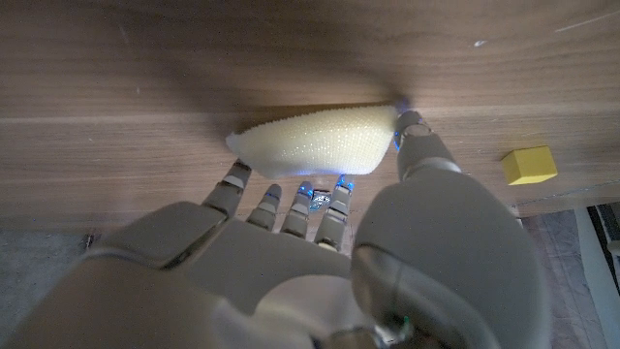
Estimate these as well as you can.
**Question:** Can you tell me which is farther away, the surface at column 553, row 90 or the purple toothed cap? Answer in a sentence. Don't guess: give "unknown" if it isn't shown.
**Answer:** unknown

